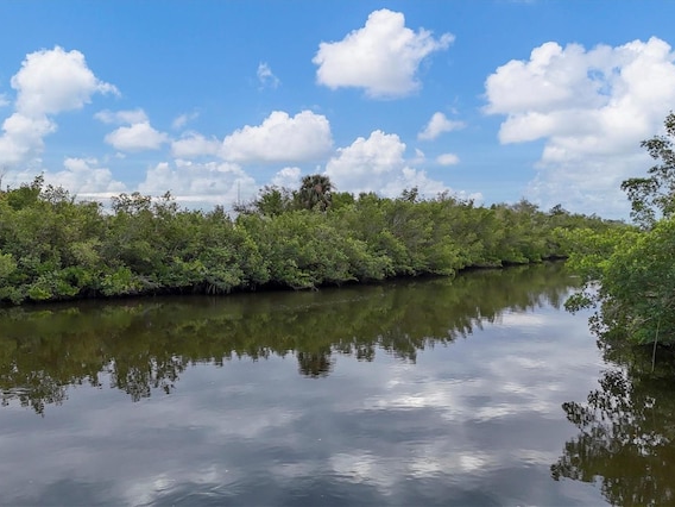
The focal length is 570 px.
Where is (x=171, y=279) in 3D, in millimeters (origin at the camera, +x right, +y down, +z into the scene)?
(-9214, 1423, 31742)

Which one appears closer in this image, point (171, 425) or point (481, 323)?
point (171, 425)

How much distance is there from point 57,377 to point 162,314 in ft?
34.8

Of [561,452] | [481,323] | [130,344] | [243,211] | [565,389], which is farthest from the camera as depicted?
[243,211]

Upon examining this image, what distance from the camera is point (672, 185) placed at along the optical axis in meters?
17.0

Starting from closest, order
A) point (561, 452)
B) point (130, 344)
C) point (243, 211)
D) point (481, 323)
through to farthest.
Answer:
point (561, 452), point (130, 344), point (481, 323), point (243, 211)

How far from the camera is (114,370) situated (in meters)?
16.2

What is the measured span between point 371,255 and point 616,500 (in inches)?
1247

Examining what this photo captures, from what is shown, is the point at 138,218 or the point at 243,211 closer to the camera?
the point at 138,218

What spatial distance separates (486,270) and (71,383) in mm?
45075

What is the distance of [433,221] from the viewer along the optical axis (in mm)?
47935

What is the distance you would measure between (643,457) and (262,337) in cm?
1393

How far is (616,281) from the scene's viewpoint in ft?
43.9

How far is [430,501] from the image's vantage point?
8517 mm

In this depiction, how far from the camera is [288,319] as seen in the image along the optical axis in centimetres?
2513

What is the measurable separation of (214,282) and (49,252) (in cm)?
837

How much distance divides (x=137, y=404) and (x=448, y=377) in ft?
26.2

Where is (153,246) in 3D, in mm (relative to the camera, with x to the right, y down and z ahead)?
(-10381, -367, 32294)

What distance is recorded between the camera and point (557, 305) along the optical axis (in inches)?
1196

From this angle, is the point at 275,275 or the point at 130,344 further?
the point at 275,275

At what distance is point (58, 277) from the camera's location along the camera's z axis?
91.4 feet

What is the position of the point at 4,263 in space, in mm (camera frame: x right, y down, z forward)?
(-14612, 445, 25062)

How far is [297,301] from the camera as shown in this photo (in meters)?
30.8
